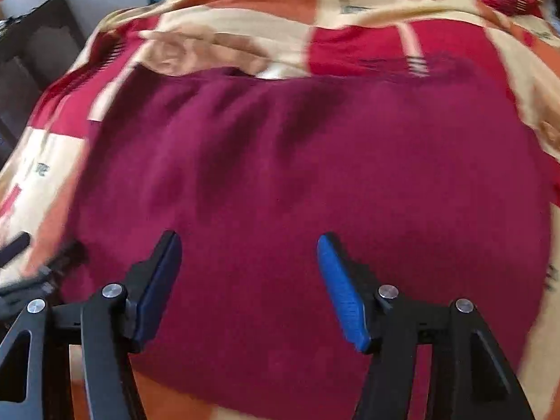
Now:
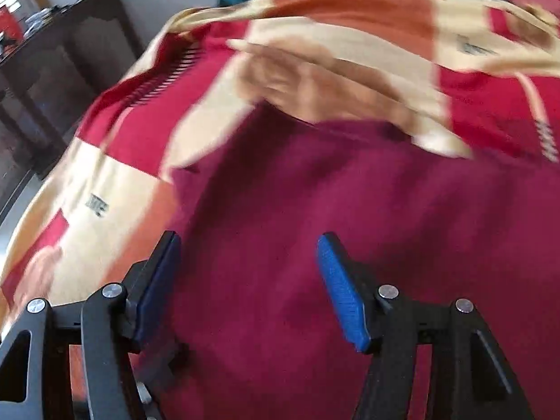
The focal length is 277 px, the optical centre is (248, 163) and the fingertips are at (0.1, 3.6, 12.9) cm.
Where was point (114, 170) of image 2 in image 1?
[53, 143]
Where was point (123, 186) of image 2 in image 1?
[59, 151]
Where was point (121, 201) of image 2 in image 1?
[58, 161]
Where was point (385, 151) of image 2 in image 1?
[218, 83]
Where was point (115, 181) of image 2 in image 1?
[54, 150]
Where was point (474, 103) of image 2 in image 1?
[343, 51]
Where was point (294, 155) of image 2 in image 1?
[158, 100]
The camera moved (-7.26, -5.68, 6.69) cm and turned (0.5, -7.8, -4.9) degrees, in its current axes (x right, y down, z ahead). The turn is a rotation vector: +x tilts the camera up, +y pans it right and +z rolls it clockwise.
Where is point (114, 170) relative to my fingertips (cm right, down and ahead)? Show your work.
Match in image 1: (53, 143)
Lens distortion: too large to triangulate
Depth by eye ≈ 28.8 cm
Right of the camera ≈ -15.3 cm
Down from the camera ≈ 0.9 cm
From the fingertips = (right, down, depth) − fingertips = (-15.3, 0.9, 28.8) − (0.1, 3.6, 12.9) = (-15.4, -2.7, 15.9) cm
Would closing now pinch that exact spot? no
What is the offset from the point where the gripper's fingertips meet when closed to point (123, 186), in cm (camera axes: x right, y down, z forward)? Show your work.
Match in image 1: (59, 151)
Lens distortion: too large to triangulate
Depth by eye ≈ 26.8 cm
Right of the camera ≈ -13.2 cm
Down from the camera ≈ 2.4 cm
From the fingertips = (right, down, depth) − fingertips = (-13.2, 2.4, 26.8) − (0.1, 3.6, 12.9) = (-13.3, -1.2, 13.9) cm
Would closing now pinch that exact spot? no
